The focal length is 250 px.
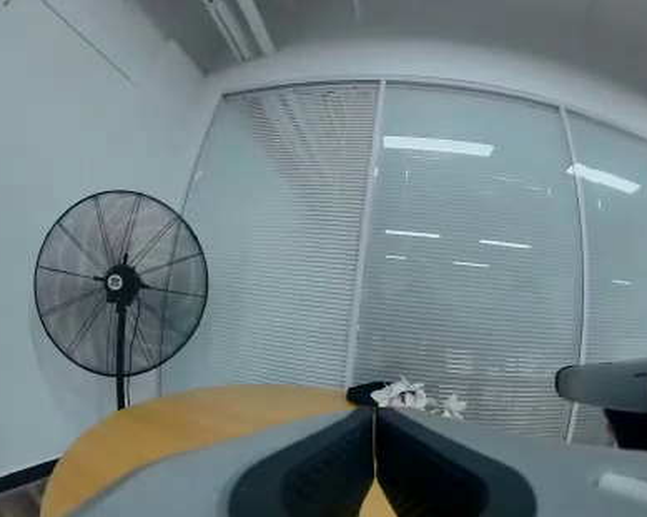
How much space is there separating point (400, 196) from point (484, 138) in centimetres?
59.7

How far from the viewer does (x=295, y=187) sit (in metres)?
1.31

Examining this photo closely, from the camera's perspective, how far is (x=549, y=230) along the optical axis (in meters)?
0.92

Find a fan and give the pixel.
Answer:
[120, 285]

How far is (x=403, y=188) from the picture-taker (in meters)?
1.16

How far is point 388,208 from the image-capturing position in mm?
1149

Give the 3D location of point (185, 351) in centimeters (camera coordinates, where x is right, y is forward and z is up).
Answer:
(-76.3, 126.2, -48.4)

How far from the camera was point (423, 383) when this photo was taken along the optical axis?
3.038 ft

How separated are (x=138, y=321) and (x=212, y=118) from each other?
53.16 inches

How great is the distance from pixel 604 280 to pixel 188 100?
2811 mm

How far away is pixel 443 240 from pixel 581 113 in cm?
136.3

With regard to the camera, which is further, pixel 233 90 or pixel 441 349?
pixel 233 90

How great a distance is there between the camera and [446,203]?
1.08 metres

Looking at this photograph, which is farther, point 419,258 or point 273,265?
point 273,265

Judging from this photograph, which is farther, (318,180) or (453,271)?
(318,180)

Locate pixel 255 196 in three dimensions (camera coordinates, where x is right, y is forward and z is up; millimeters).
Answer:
(-369, 1357, 331)

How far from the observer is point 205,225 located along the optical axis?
140.4cm

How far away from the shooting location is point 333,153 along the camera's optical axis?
130.0 cm
